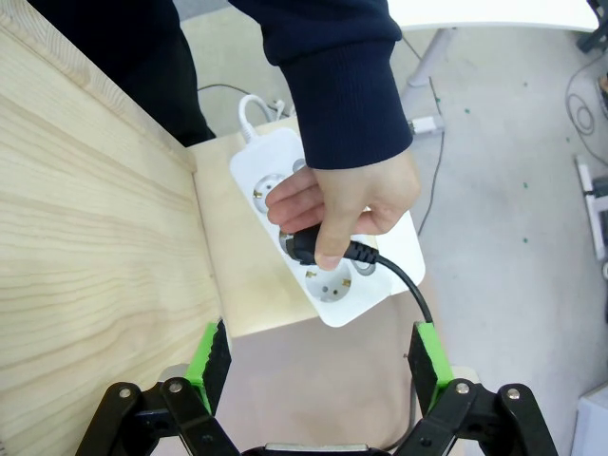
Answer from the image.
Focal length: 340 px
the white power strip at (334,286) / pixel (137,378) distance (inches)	7.7
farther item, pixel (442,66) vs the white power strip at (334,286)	pixel (442,66)
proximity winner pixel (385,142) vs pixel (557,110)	pixel (385,142)
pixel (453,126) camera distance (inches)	53.1
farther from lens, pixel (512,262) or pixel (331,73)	pixel (512,262)
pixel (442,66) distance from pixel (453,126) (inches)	12.5
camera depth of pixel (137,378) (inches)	5.5
